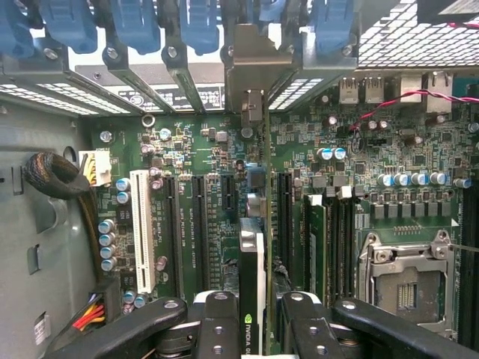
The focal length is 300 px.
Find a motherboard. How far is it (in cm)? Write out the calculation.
Pixel: (367, 198)
Opposite edges: (99, 209), (461, 221)
Apparent span = √((461 - 99)² + (221 - 209)²) = 362 px
True span ≈ 27.3 cm
Distance = focal length · true span / apparent span = 300 · 27.3 / 362 = 22.6 cm
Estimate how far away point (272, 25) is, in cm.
9.9
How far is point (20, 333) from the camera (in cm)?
14.3
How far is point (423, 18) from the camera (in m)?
0.09
